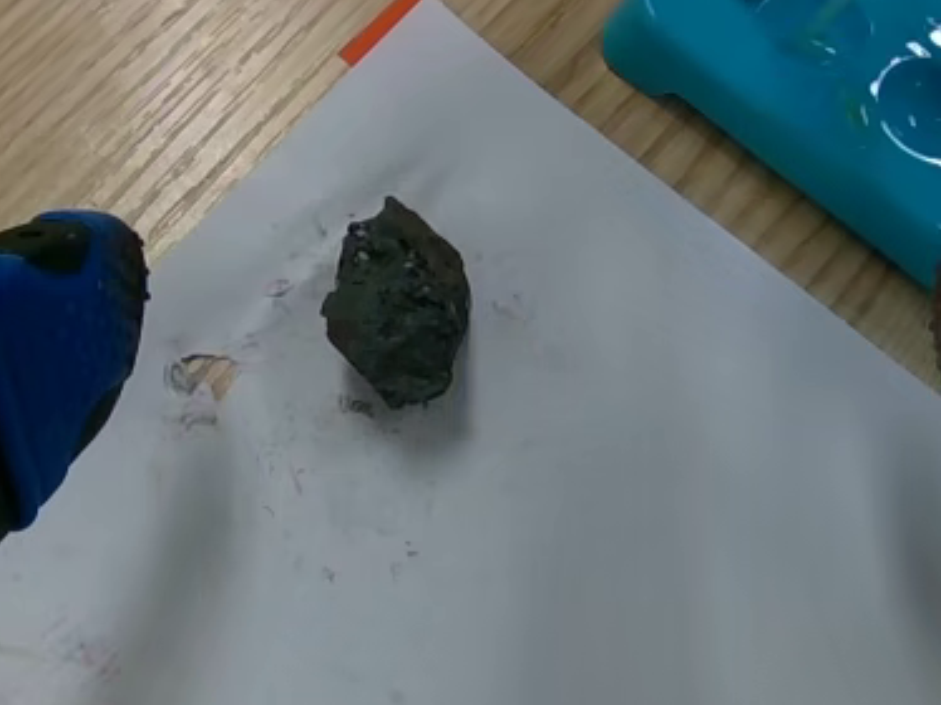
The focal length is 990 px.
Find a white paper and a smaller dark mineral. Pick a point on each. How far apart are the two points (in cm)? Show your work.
White paper: at (690, 577), depth ≈ 14.0 cm
Smaller dark mineral: at (396, 313), depth ≈ 13.4 cm
Gap across the image ≈ 5.6 cm
Depth gap = 14.0 − 13.4 = 0.6 cm
Straight-line distance = √(gap across the image² + depth gap²) = √(5.6² + 0.6²) = 5.6 cm
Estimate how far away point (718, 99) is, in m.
0.155
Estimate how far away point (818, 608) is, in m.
0.140
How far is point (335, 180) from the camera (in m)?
0.158
